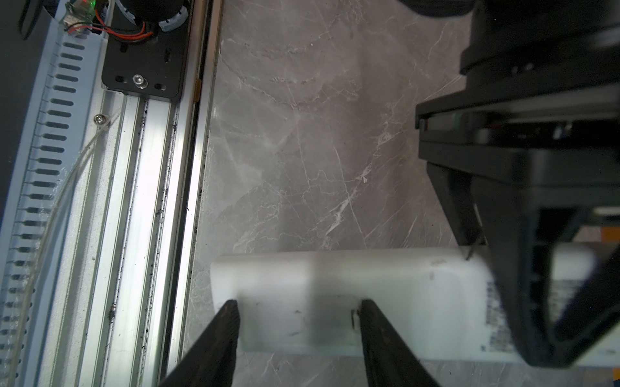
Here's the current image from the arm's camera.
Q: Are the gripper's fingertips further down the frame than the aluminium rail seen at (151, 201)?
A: Yes
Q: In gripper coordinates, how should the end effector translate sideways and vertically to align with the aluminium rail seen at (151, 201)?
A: 15.3cm left, then 2.6cm down
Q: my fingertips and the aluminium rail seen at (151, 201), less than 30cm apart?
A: Yes
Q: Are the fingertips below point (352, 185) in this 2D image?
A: Yes
